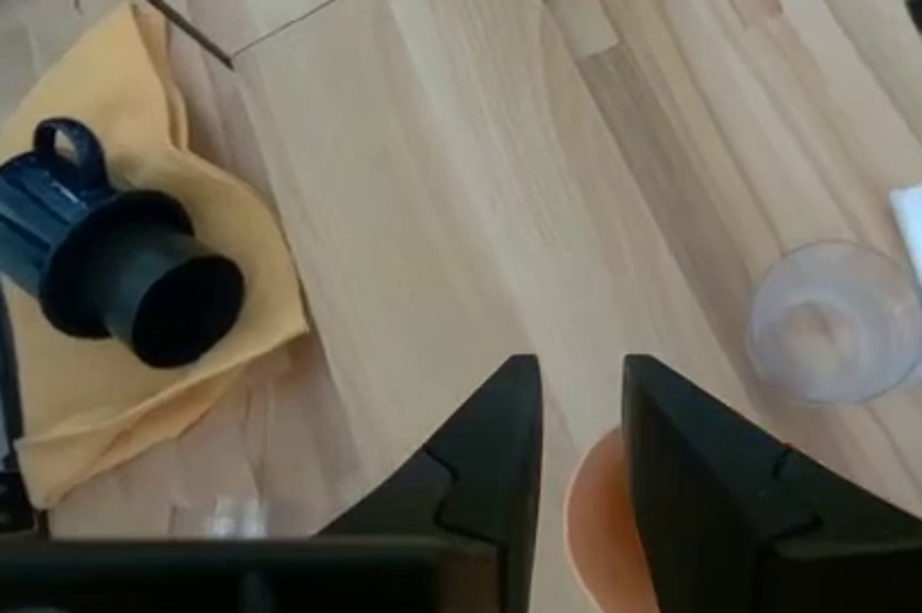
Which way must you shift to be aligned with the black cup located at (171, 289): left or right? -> left
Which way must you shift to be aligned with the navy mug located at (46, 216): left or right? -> left
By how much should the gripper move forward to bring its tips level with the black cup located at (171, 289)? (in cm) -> 31.5 centimeters
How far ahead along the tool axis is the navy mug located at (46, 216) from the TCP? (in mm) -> 307 millimeters
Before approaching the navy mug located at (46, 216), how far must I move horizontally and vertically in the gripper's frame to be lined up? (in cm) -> left by 28.7 centimeters, down by 7.1 centimeters
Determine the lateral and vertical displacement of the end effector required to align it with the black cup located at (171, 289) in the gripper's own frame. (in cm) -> left by 22.6 centimeters, down by 12.0 centimeters
